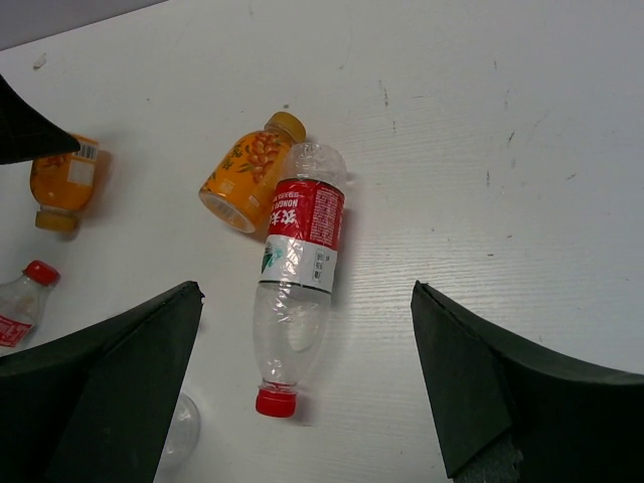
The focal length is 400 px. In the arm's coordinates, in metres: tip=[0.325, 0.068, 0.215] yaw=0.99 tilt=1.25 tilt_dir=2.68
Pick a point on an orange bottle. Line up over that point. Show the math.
Orange bottle: pixel (237, 191)
Spot straight below the gripper: (394, 344)
Offset right in the image ~ -0.117 m
Offset up in the image ~ 0.125 m
Image right, in the arm's axes = (cos(yaw), sin(yaw)) = (cos(0.99), sin(0.99)) = (0.549, 0.836)
Image up, in the arm's axes = (-sin(yaw), cos(yaw)) = (-0.836, 0.549)
Move = offset right * image right + offset up * image up = -0.117 * (0.549, 0.836) + 0.125 * (-0.836, 0.549) = (-0.169, -0.029) m
Target = tip + move = (0.325, 0.068) + (-0.169, -0.029) = (0.156, 0.039) m
Length of the move = sqrt((-0.169)**2 + (-0.029)**2) = 0.171 m
Lined up before the move (within 0.02 m)? 0.171 >= 0.02, so no
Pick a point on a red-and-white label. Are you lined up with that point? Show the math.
Red-and-white label: pixel (300, 256)
Spot straight below the gripper: (394, 344)
Offset right in the image ~ -0.062 m
Offset up in the image ~ 0.065 m
Image right, in the arm's axes = (cos(yaw), sin(yaw)) = (cos(0.99), sin(0.99)) = (0.549, 0.836)
Image up, in the arm's axes = (-sin(yaw), cos(yaw)) = (-0.836, 0.549)
Move = offset right * image right + offset up * image up = -0.062 * (0.549, 0.836) + 0.065 * (-0.836, 0.549) = (-0.088, -0.016) m
Target = tip + move = (0.325, 0.068) + (-0.088, -0.016) = (0.237, 0.052) m
Length of the move = sqrt((-0.088)**2 + (-0.016)**2) = 0.089 m
Lined up (within 0.02 m)? 0.089 >= 0.02, so no
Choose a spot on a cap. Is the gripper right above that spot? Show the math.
Cap: pixel (276, 405)
Spot straight below the gripper: (394, 344)
Offset right in the image ~ -0.087 m
Offset up in the image ~ -0.048 m
Image right, in the arm's axes = (cos(yaw), sin(yaw)) = (cos(0.99), sin(0.99)) = (0.549, 0.836)
Image up, in the arm's axes = (-sin(yaw), cos(yaw)) = (-0.836, 0.549)
Move = offset right * image right + offset up * image up = -0.087 * (0.549, 0.836) + (-0.048) * (-0.836, 0.549) = (-0.008, -0.099) m
Target = tip + move = (0.325, 0.068) + (-0.008, -0.099) = (0.317, -0.031) m
Length of the move = sqrt((-0.008)**2 + (-0.099)**2) = 0.099 m
Lined up (within 0.02 m)? 0.099 >= 0.02, so no
